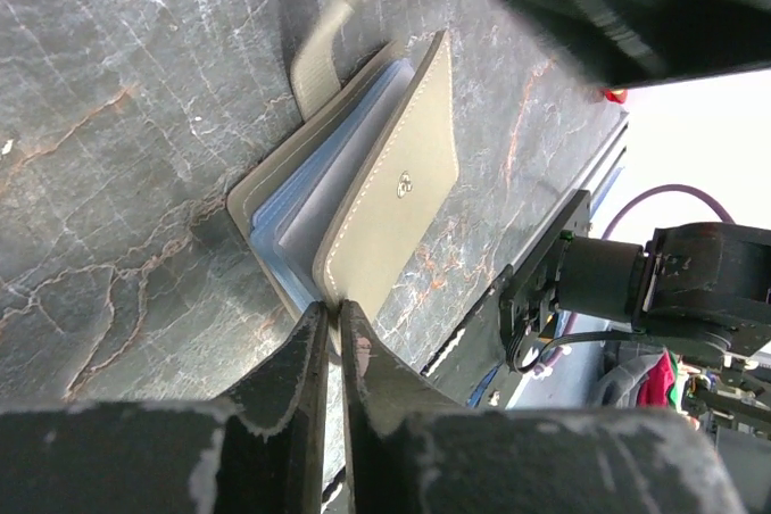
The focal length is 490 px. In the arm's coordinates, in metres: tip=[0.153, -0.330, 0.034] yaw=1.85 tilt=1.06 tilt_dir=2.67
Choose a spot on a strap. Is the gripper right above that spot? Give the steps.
Strap: at (316, 85)
Going straight down, the gripper lands at: (271, 297)
Gap right in the image ≈ 0.020 m
Gap up in the image ≈ 0.069 m
Image right, in the arm's axes = (cos(yaw), sin(yaw)) = (cos(1.85), sin(1.85)) = (-0.276, 0.961)
Image up, in the arm's axes = (-sin(yaw), cos(yaw)) = (-0.961, -0.276)
Move = gap right * image right + gap up * image up = 0.020 * (-0.276, 0.961) + 0.069 * (-0.961, -0.276) = (-0.072, 0.000) m
Target = tip + move = (0.153, -0.330) + (-0.072, 0.000) = (0.081, -0.330) m
Length of the move = sqrt((-0.072)^2 + 0.000^2) = 0.072 m
Lined up (within 0.02 m)? 0.072 >= 0.02, so no
